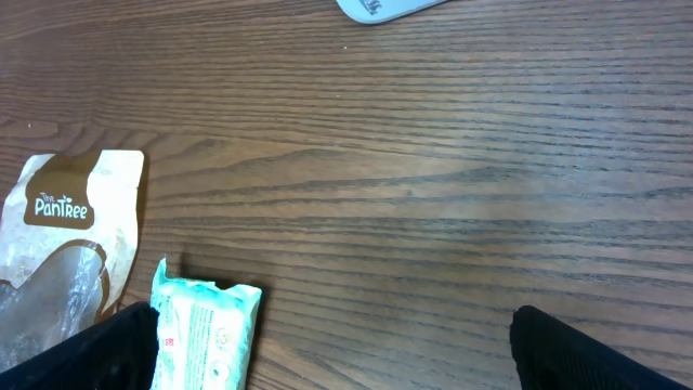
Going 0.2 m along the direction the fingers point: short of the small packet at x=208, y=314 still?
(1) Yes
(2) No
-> (2) No
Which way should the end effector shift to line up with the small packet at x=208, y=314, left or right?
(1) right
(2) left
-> (2) left
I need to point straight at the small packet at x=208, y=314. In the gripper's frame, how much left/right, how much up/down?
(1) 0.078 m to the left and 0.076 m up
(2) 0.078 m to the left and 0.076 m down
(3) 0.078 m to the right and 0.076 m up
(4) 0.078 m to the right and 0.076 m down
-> (2) 0.078 m to the left and 0.076 m down
